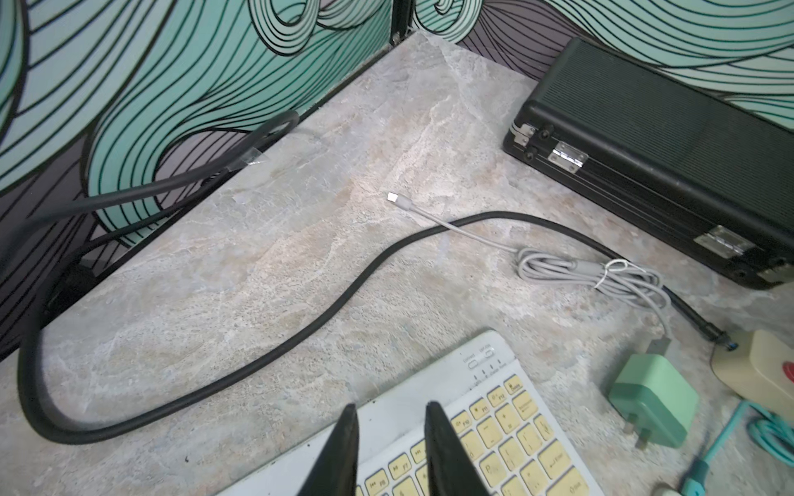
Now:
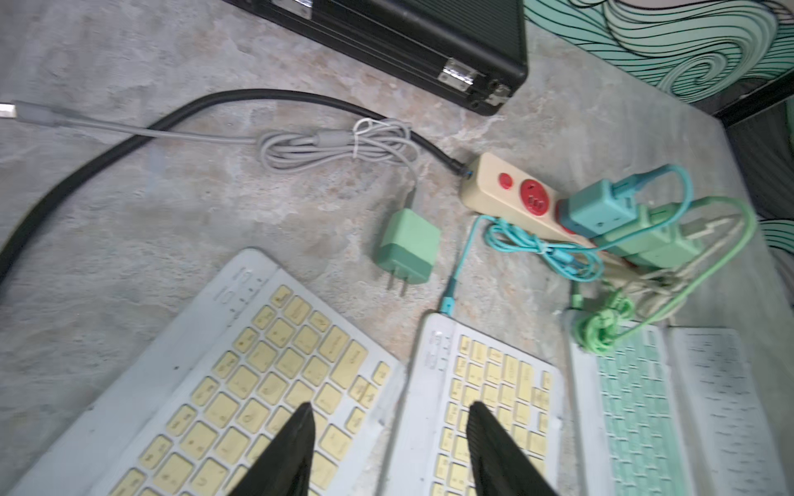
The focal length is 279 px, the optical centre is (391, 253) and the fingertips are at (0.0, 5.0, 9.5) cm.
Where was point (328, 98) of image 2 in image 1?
[576, 233]
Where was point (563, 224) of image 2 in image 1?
out of view
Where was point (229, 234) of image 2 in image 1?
[479, 312]
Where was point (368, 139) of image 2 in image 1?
[616, 276]
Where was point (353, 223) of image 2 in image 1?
[584, 346]
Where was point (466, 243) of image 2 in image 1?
[722, 426]
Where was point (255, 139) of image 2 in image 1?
[515, 249]
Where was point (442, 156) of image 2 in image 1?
[692, 315]
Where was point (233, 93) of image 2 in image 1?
[506, 213]
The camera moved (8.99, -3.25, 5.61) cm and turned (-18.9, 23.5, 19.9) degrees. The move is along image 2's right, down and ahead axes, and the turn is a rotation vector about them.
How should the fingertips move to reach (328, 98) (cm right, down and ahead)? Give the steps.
In image 1: (576, 233)
Lens distortion: small
Corrected for the turn = (576, 233) rotated by (18.9, -23.5, -19.9) degrees = (421, 105)
Parallax in x = 421 - 328 = 93 px
Pixels from centre = 421 - 391 = 30 px
Depth = (focal length * move right - pixels from centre * move ahead) / parallax = (279 * 8.99 - 30 * 5.61) / 93 = (2508.21 - 168.3) / 93 = 2339.91 / 93 = 25.2 cm
Right of the camera ~ -5.7 cm
Down from the camera ~ -13.1 cm
Offset = (right, down, depth) - fingertips = (-5.7, -13.1, 25.2) - (0.0, 5.0, 9.5) = (-5.7, -18.1, 15.7) cm
Between the fingers? no
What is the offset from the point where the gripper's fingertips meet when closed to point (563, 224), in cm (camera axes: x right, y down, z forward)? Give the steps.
In image 1: out of view, so can't triangulate
Depth ~ 27.3 cm
Right of the camera ~ 16.9 cm
Down from the camera ~ -2.7 cm
Offset = (right, down, depth) - fingertips = (16.9, -2.7, 27.3) - (0.0, 5.0, 9.5) = (16.9, -7.7, 17.8) cm
Between the fingers? no
